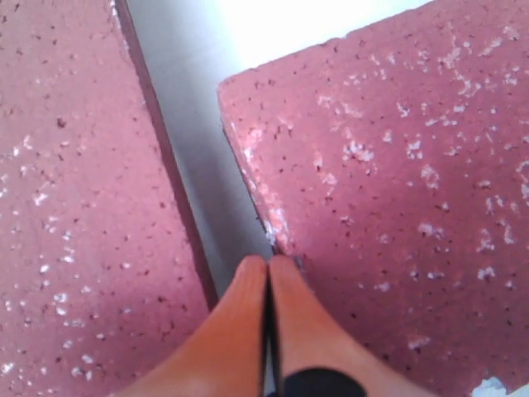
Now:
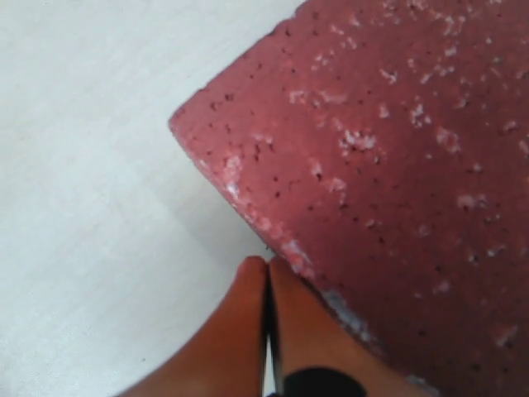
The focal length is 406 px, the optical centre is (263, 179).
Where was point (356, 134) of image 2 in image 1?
moved
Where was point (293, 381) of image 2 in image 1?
on the gripper
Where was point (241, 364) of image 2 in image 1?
on the gripper
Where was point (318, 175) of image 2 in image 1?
moved
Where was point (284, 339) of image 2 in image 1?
on the gripper
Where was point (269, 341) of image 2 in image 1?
on the gripper
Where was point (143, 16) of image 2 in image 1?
out of view
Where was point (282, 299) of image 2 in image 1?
on the gripper
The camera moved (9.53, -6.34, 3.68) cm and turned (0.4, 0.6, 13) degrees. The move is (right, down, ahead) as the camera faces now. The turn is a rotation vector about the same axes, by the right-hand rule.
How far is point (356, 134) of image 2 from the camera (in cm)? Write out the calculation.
Same point in image 1: it moved, so can't triangulate
Depth by eye ≈ 10.6 cm
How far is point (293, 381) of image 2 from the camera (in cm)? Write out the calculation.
Same point in image 1: it moves with the camera, so can't triangulate
Depth by eye ≈ 6.1 cm
